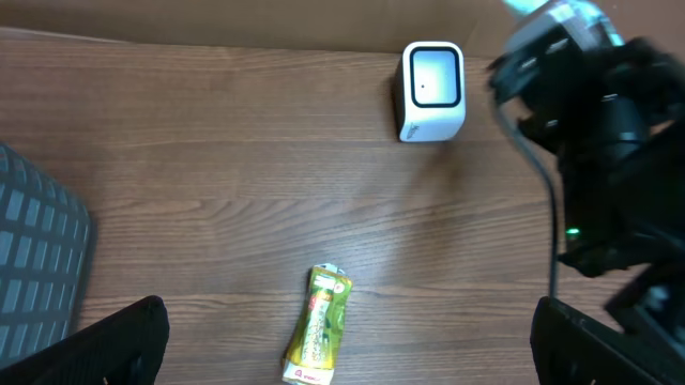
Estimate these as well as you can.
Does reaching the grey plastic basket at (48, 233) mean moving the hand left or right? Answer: Left
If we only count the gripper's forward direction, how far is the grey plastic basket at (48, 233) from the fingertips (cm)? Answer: 20.9 centimetres
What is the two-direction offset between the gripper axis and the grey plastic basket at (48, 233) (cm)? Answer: Left 28.6 centimetres, down 10.9 centimetres
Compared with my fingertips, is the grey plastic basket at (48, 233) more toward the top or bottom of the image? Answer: Top
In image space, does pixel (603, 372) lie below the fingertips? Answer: Yes
